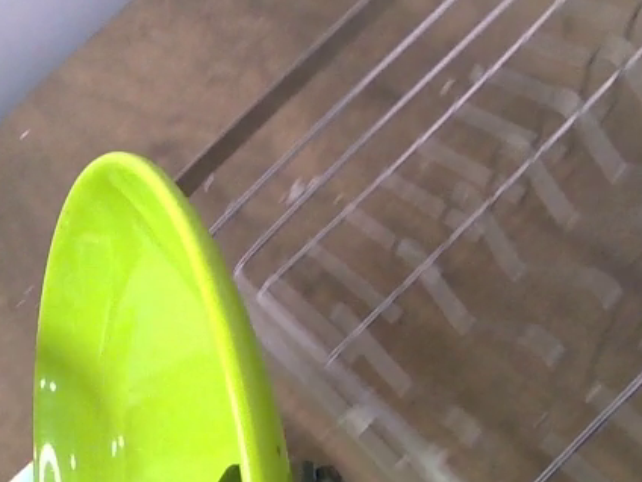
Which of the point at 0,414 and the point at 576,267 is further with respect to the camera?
the point at 0,414

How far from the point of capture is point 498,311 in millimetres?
316

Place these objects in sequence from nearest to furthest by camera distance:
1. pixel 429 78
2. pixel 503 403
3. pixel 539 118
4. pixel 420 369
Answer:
pixel 503 403 → pixel 420 369 → pixel 539 118 → pixel 429 78

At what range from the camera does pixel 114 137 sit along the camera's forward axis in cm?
50.6

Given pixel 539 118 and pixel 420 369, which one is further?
pixel 539 118

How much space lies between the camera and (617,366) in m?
0.283

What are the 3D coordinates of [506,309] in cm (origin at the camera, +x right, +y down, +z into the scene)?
(9.6, 3.6, 31.5)

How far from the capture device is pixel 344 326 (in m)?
0.340

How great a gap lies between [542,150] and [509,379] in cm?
14.0

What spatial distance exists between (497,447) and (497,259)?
102mm

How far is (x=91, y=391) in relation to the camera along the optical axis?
173 millimetres

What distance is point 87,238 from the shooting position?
0.501 ft

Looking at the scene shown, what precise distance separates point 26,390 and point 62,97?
303 mm

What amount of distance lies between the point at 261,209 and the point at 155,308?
0.261m

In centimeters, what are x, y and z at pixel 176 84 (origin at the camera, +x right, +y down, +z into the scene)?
(-12.6, -13.5, 51.3)

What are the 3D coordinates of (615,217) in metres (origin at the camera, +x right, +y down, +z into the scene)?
(0.153, -0.011, 0.322)

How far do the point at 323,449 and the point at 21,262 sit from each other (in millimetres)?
307

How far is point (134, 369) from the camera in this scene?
0.160 m

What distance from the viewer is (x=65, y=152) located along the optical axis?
0.520 m

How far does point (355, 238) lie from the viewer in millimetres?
369

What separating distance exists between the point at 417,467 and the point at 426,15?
0.321 meters

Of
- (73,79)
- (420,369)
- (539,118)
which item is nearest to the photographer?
(420,369)

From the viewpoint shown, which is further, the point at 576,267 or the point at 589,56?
the point at 589,56
